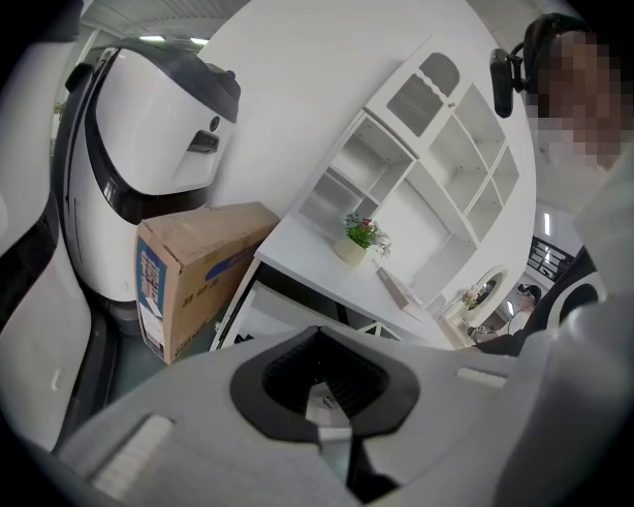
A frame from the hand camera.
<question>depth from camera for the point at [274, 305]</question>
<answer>408 mm</answer>
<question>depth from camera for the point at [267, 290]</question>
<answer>391 mm</answer>
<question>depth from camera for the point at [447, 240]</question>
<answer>918 mm</answer>
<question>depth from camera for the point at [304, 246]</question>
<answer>453 mm</answer>
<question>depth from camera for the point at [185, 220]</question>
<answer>317 mm</answer>
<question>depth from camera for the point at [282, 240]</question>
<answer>395 mm</answer>
